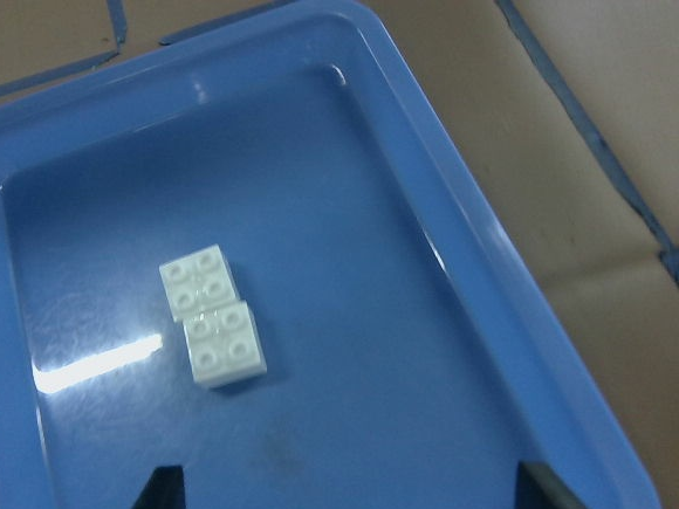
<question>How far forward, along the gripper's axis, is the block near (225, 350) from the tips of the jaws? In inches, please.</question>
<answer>3.7 inches</answer>
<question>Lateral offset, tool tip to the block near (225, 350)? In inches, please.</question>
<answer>left by 2.0 inches</answer>
